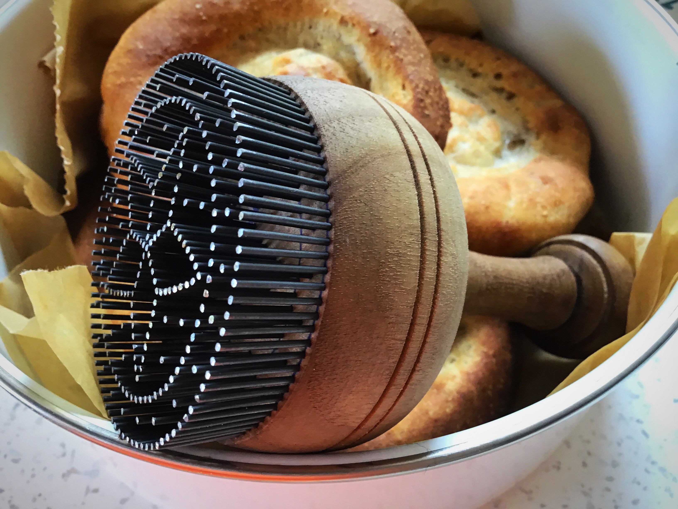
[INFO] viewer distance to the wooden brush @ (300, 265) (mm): 166
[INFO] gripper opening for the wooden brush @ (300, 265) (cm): 8
